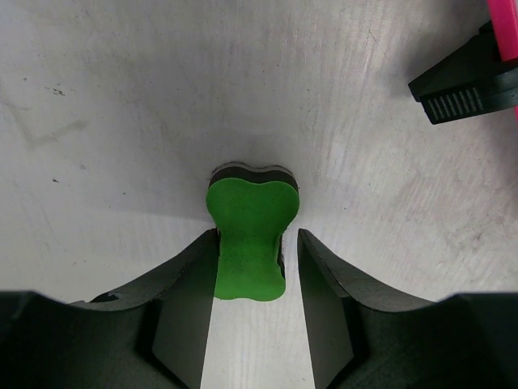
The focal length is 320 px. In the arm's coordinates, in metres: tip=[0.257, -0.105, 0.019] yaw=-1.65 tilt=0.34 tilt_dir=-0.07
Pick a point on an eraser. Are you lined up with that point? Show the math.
Eraser: at (251, 211)
Going straight down, the gripper lands at: (257, 236)
Gap right in the image ≈ -0.003 m
Gap up in the image ≈ 0.019 m
Image right, in the arm's axes = (cos(yaw), sin(yaw)) = (cos(-1.65), sin(-1.65)) = (-0.079, -0.997)
Image up, in the arm's axes = (-sin(yaw), cos(yaw)) = (0.997, -0.079)
Move = gap right · image right + gap up · image up = -0.003 · (-0.079, -0.997) + 0.019 · (0.997, -0.079) = (0.019, 0.001) m
Target = tip + move = (0.257, -0.105) + (0.019, 0.001) = (0.276, -0.104) m
Length of the move = √(0.019² + 0.001²) = 0.019 m
Lined up (within 0.02 m)? 0.019 < 0.02, so yes
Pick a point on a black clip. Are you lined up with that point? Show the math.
Black clip: at (465, 81)
Going straight down, the gripper lands at: (257, 236)
Gap right in the image ≈ 0.064 m
Gap up in the image ≈ 0.072 m
Image right, in the arm's axes = (cos(yaw), sin(yaw)) = (cos(-1.65), sin(-1.65)) = (-0.079, -0.997)
Image up, in the arm's axes = (-sin(yaw), cos(yaw)) = (0.997, -0.079)
Move = gap right · image right + gap up · image up = 0.064 · (-0.079, -0.997) + 0.072 · (0.997, -0.079) = (0.067, -0.069) m
Target = tip + move = (0.257, -0.105) + (0.067, -0.069) = (0.324, -0.174) m
Length of the move = √(0.067² + (-0.069)²) = 0.096 m
Lined up (within 0.02 m)? 0.096 ≥ 0.02, so no
